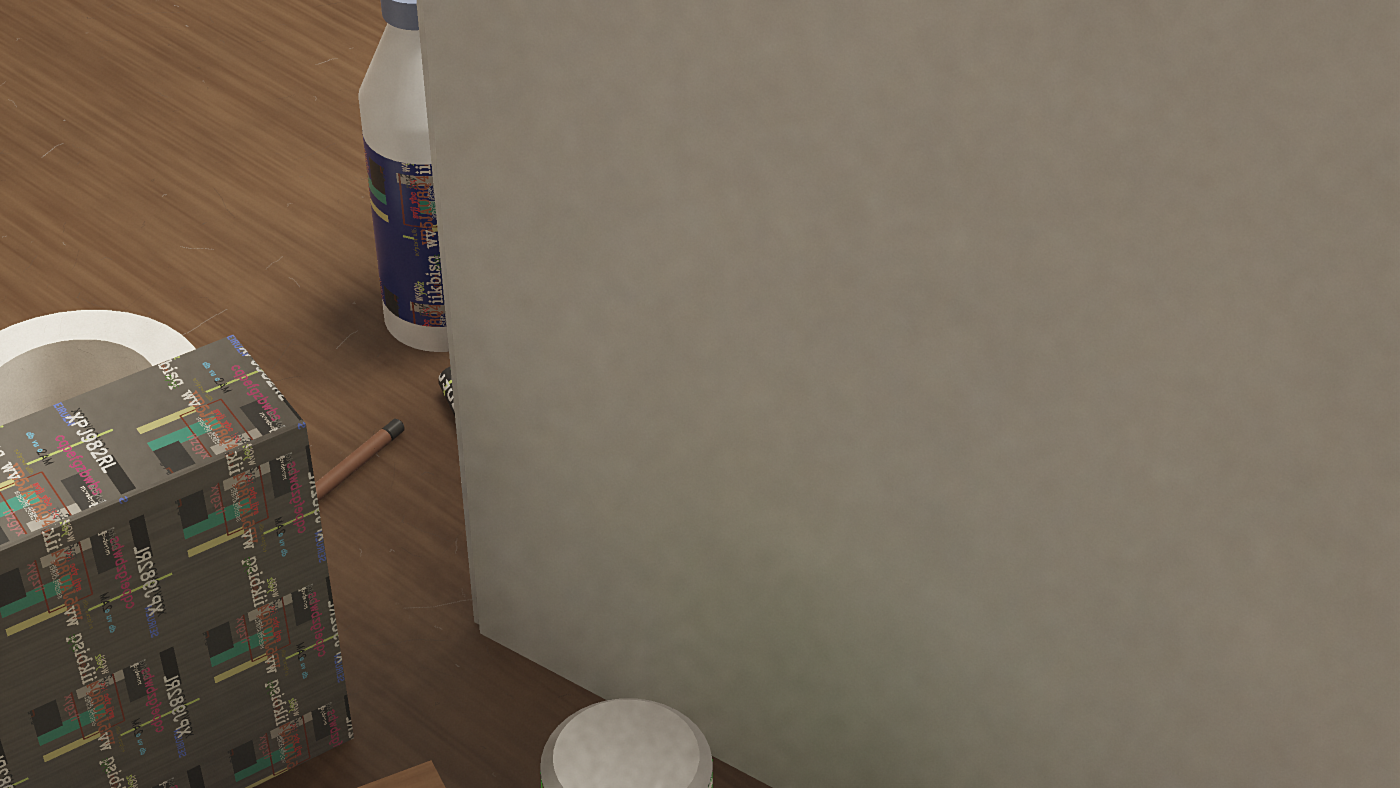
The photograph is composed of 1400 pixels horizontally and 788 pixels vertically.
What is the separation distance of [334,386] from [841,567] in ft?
1.142

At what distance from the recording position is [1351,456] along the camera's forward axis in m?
0.606

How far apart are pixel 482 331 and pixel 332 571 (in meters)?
0.186

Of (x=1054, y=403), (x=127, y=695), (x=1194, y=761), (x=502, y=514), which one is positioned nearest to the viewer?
(x=1054, y=403)

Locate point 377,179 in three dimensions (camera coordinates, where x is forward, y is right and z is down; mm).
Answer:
(991, -141, -94)

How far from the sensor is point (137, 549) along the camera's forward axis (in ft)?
2.463

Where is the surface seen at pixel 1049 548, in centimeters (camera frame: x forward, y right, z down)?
(69.4, 10.7, 4.7)

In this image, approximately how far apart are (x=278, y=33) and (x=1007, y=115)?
72.1cm

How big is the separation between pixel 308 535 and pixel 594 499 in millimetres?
102

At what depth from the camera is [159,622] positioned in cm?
77.6

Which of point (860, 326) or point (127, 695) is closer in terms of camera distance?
point (860, 326)

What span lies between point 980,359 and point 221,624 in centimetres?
29.5

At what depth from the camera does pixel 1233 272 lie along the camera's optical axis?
0.594m

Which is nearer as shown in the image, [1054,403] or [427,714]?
[1054,403]

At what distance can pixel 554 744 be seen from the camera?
0.698m

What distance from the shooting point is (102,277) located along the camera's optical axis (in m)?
1.084

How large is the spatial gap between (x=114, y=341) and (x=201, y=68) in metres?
0.289

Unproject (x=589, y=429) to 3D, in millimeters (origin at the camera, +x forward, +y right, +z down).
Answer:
(794, -39, 12)

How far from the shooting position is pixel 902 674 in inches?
30.33

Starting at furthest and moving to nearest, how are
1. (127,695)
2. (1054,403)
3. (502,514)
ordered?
1. (502,514)
2. (127,695)
3. (1054,403)

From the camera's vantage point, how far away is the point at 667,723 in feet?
2.310

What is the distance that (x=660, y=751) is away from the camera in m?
0.696
